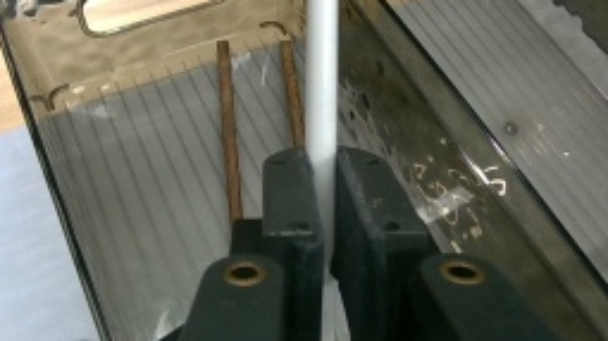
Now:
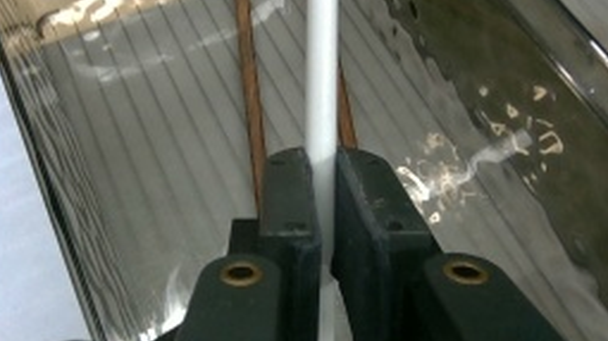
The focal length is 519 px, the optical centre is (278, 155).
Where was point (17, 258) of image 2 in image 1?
[29, 301]
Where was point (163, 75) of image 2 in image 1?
[156, 144]
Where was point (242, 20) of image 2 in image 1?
[225, 100]
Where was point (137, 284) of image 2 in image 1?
[131, 325]
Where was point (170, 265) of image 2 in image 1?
[160, 310]
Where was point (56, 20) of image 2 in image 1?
[65, 94]
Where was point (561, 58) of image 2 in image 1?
[473, 153]
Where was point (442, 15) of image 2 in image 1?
[387, 108]
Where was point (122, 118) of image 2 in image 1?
[122, 181]
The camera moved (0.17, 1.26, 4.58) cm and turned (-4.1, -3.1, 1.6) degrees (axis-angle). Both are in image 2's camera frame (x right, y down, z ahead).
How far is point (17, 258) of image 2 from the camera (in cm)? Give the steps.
In image 1: (29, 301)
Lens distortion: small
With the camera's turn undone = (29, 301) rotated by (4.1, 3.1, -1.6) degrees = (70, 265)
Disparity in x = 70 - 17 = 53 px
Pixels from centre = 70 - 278 = -208 px
Depth = (focal length · move right - pixels from centre · move ahead) / disparity = (519 · 0.17 - (-208) · 4.58) / 53 = (88.23 - (-952.64)) / 53 = 1040.87 / 53 = 19.6 cm
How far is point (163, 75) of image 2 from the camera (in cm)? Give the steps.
In image 1: (156, 144)
Lens distortion: small
With the camera's turn undone = (156, 144) rotated by (4.1, 3.1, -1.6) degrees = (184, 110)
Disparity in y = 110 - 75 = 35 px
Pixels from centre = 110 - 155 = -45 px
Depth = (focal length · move down - pixels from centre · move ahead) / disparity = (519 · 1.26 - (-45) · 4.58) / 35 = (653.94 - (-206.1)) / 35 = 860.04 / 35 = 24.6 cm
